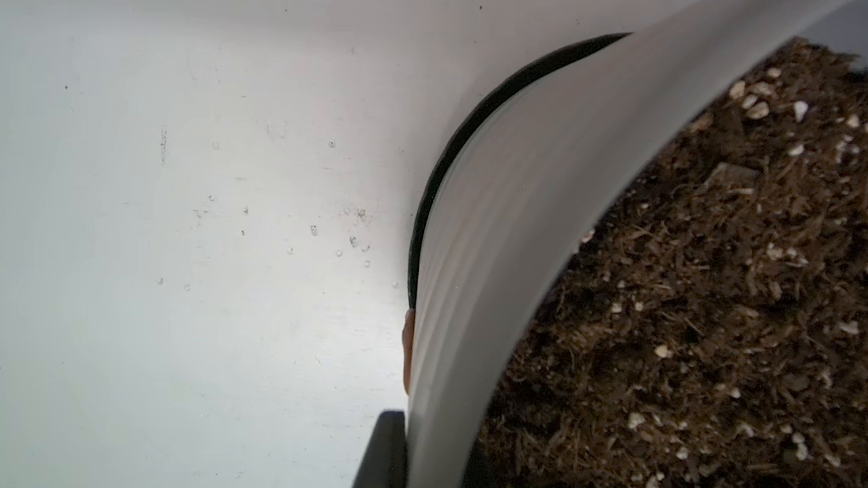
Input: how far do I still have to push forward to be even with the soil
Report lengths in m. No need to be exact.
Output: ~0.02 metres.
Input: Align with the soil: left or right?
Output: Right.
